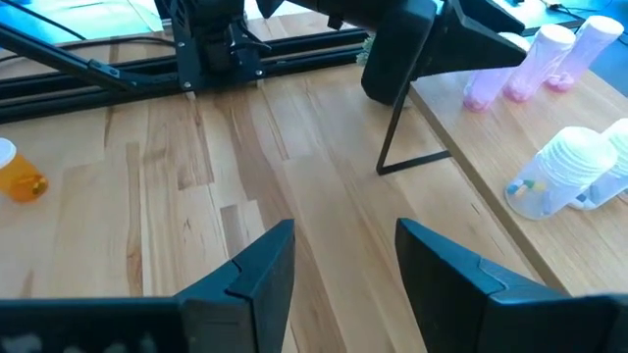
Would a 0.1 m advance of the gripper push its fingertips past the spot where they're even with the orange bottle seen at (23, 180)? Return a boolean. false
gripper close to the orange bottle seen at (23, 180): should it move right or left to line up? left
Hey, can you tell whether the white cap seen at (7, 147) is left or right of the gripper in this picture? left
